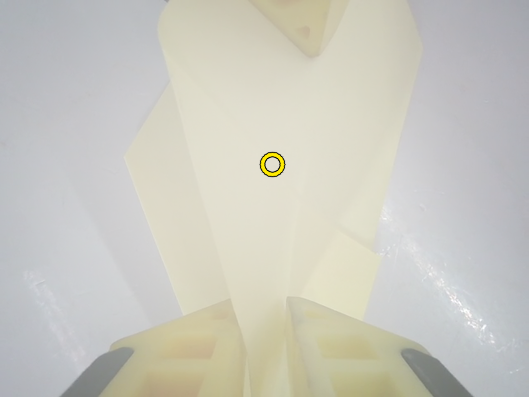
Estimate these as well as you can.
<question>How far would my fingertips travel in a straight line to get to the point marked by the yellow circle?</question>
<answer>roughly 5.6 centimeters</answer>
